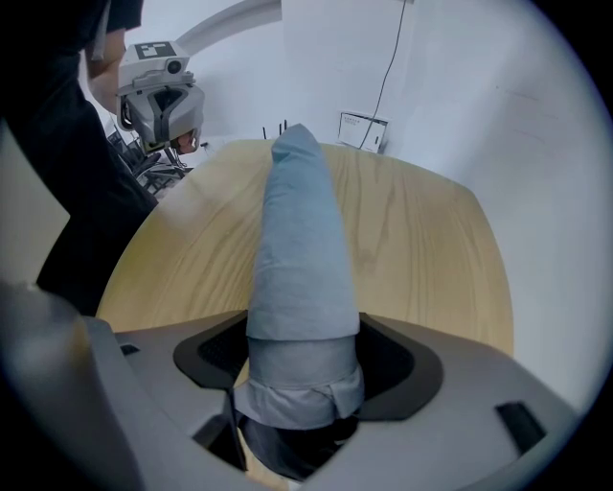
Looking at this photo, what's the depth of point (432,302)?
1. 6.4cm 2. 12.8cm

2.

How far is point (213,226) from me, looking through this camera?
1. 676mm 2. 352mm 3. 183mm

3.

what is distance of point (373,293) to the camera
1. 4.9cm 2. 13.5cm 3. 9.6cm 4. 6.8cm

2.

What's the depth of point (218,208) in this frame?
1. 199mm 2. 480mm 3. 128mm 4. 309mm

1.

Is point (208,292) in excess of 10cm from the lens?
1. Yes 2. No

1.

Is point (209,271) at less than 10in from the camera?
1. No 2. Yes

2.

